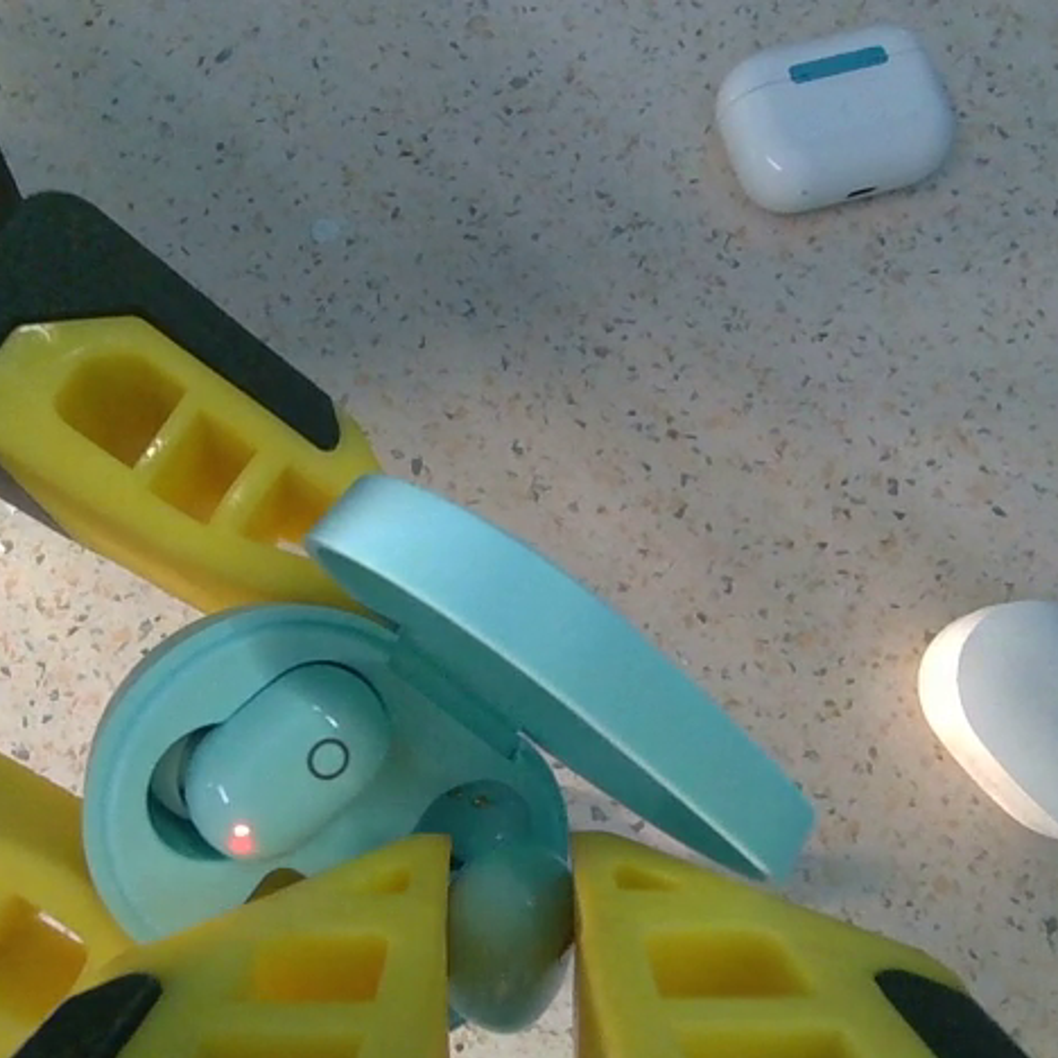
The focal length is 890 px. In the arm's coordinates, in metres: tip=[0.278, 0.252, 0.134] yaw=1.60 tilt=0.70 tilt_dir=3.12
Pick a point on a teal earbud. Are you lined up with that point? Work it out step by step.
Teal earbud: at (512, 968)
Going straight down, the gripper lands at: (511, 880)
Error right in the image ≈ 0.000 m
Error up in the image ≈ -0.006 m
Image right, in the arm's axes = (cos(yaw), sin(yaw)) = (cos(1.60), sin(1.60)) = (-0.029, 1.000)
Image up, in the arm's axes = (-sin(yaw), cos(yaw)) = (-1.000, -0.029)
Move = error right × image right + error up × image up = 0.000 × (-0.029, 1.000) + (-0.006) × (-1.000, -0.029) = (0.006, 0.000) m
New position = tip + move = (0.278, 0.252) + (0.006, 0.000) = (0.284, 0.252) m
Distance to move = √(0.006² + 0.000²) = 0.006 m
Lined up (within 0.02 m)? 0.006 < 0.02, so yes
